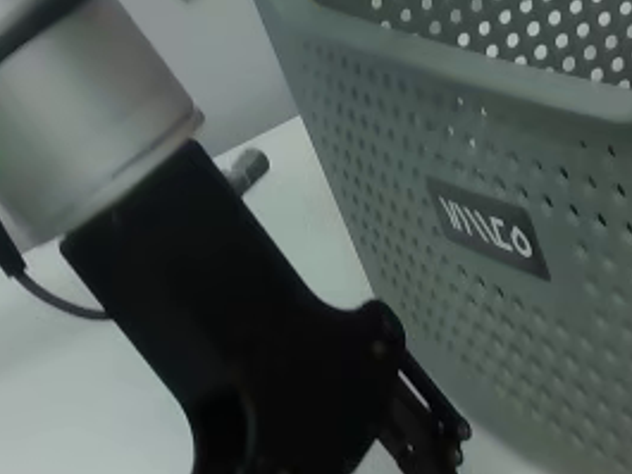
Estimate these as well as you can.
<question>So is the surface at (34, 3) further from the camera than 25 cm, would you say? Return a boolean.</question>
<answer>True</answer>
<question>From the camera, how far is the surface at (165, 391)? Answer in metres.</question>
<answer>0.598 m</answer>
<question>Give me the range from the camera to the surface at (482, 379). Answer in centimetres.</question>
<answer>46.4 cm</answer>
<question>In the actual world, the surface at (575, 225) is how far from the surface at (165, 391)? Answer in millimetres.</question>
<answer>286 mm</answer>
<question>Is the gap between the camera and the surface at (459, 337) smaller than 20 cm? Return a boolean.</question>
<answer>False</answer>
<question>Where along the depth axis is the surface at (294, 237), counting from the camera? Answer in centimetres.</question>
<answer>68.4 cm</answer>
